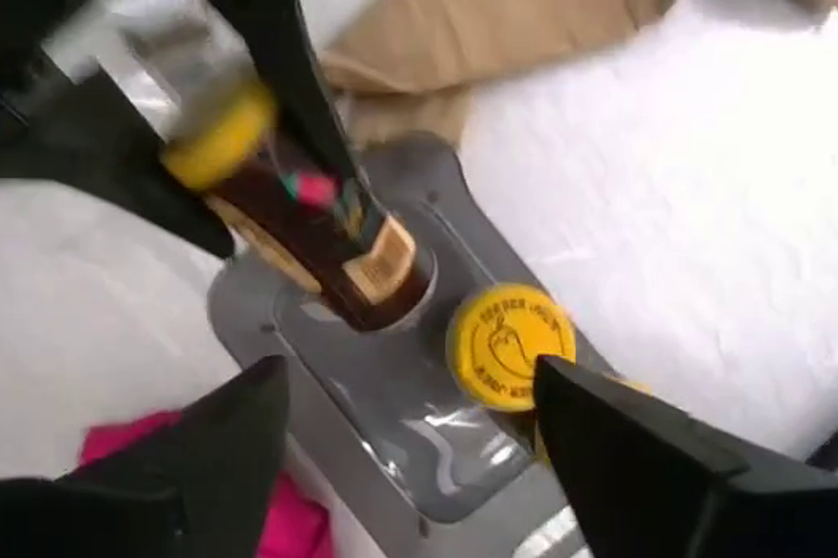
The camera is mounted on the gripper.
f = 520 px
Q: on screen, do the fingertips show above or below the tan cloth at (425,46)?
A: below
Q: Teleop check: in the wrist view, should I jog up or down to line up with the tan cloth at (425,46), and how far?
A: 3.2 inches up
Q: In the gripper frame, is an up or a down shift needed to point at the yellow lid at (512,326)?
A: down
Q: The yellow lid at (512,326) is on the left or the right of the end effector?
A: right
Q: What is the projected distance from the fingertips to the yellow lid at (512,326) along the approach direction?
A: around 3.2 inches
